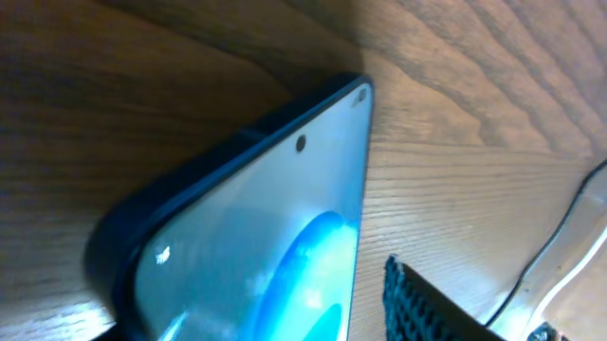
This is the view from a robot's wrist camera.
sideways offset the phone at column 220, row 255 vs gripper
left 1.9 centimetres

